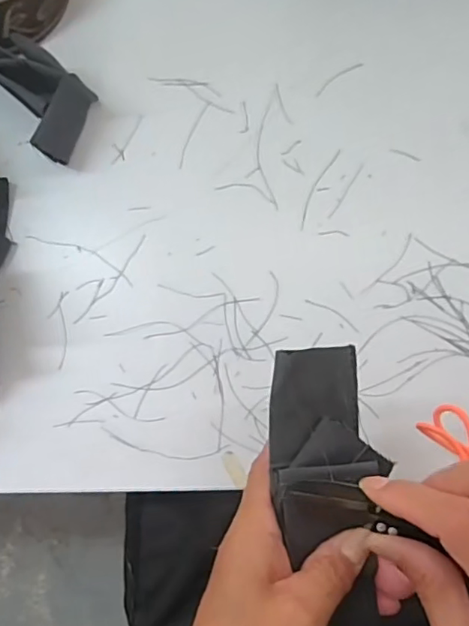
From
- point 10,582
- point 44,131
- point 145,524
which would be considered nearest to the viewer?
point 44,131

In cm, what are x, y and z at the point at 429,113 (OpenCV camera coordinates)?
(12.3, -12.6, 38.7)

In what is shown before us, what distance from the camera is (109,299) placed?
0.381 metres

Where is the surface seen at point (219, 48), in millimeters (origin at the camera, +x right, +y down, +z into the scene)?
(-12, -178, 398)

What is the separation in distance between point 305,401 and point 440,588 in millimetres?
89

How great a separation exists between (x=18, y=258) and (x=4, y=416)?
11.2 centimetres

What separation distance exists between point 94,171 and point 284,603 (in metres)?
0.302

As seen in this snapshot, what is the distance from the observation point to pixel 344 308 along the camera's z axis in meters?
0.373

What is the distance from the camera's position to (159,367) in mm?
373

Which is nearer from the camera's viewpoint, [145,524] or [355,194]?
[355,194]

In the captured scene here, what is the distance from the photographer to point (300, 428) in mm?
249

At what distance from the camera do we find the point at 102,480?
0.367m

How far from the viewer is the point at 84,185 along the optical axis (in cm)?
39.3

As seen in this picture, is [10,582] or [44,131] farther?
[10,582]

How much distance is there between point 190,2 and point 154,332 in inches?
9.01

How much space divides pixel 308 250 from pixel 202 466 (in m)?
0.159

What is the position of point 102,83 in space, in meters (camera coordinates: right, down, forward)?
(-0.094, -0.159, 0.398)

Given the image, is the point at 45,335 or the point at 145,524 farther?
the point at 145,524

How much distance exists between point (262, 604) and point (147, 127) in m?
0.310

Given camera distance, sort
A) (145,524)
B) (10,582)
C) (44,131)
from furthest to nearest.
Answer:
(10,582)
(145,524)
(44,131)

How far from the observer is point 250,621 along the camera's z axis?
0.209 m

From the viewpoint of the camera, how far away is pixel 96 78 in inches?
15.68

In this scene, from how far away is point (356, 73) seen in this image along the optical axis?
39.3 cm
